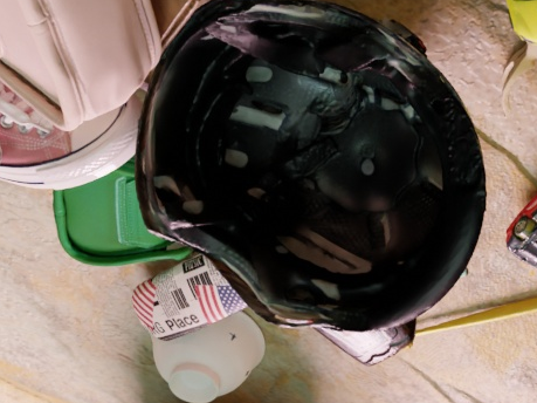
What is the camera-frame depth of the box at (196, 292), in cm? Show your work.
Edge pixels: (140, 322), (225, 277)
Actual size across the view: about 8.8 cm
Apparent size = sqrt((225 - 140)^2 + (322 - 277)^2) = 96 px
Focal length: about 1070 px
Distance = focal length * actual size / apparent size = 1070 * 8.8 / 96 = 98.1 cm
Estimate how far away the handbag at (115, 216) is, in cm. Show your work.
Edge pixels: (52, 195), (189, 252)
Actual size across the view: about 12.8 cm
Apparent size = sqrt((189 - 52)^2 + (252 - 195)^2) = 148 px
Distance = focal length * actual size / apparent size = 1070 * 12.8 / 148 = 92.5 cm
